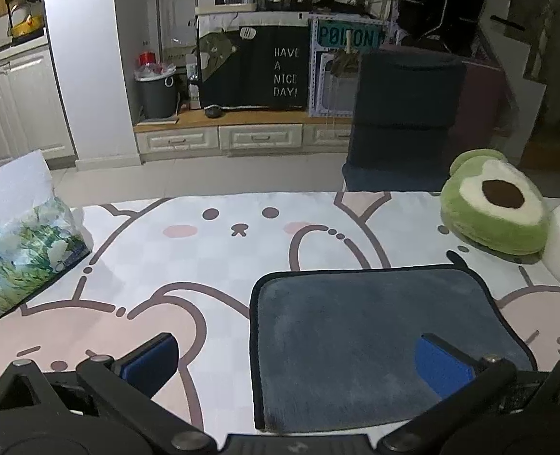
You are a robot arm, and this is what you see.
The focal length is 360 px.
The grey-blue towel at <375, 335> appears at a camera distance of 34.9 centimeters.
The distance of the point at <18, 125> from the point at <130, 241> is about 210.1 centimeters.
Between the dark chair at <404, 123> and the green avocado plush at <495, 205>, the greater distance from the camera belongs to the dark chair.
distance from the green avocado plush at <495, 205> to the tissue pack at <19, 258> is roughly 62.8 centimeters
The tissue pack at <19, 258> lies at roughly 37.0 centimeters from the camera.
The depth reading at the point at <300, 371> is 31.2 centimeters.
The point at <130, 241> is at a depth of 47.3 centimeters.
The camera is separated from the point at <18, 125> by 179.9 centimeters.
